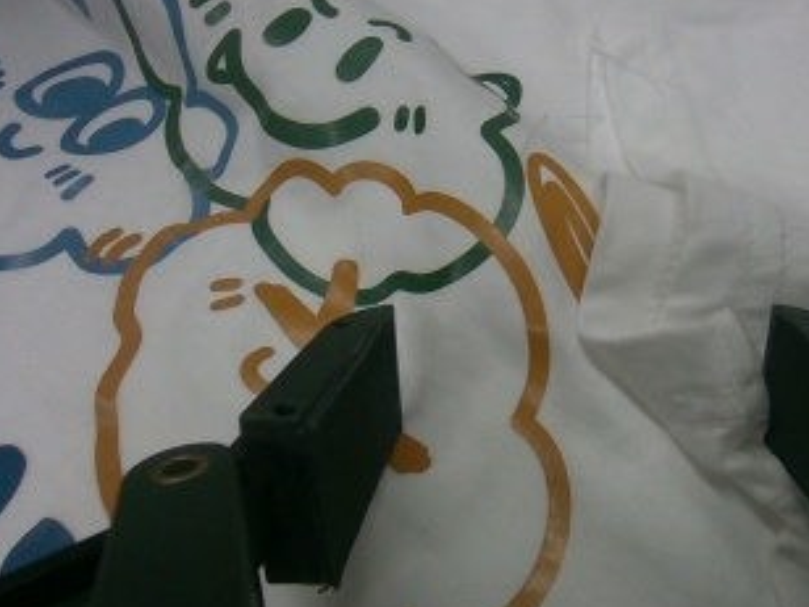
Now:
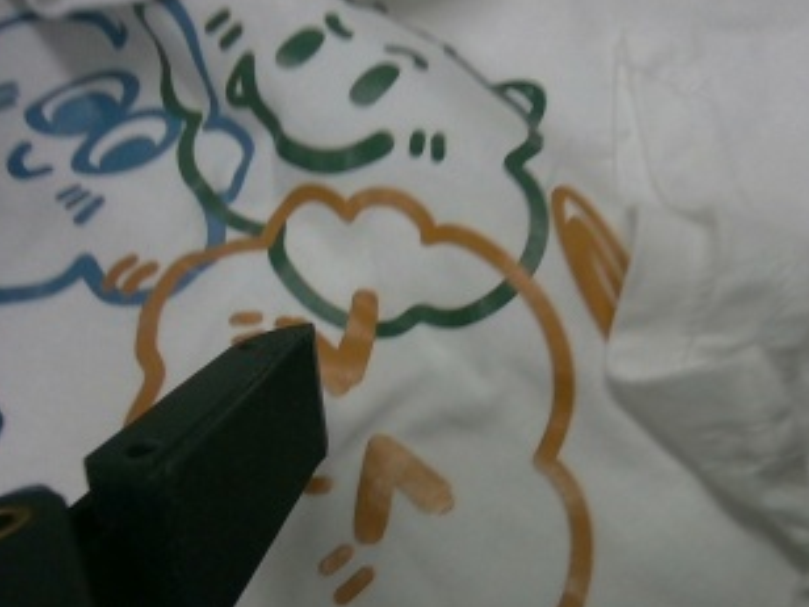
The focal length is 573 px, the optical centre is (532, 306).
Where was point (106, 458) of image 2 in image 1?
on the gripper
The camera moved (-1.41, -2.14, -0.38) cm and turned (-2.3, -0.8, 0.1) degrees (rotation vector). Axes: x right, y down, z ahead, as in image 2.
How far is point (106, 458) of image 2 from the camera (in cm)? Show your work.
Match in image 1: it moves with the camera, so can't triangulate
Depth ~ 5.5 cm
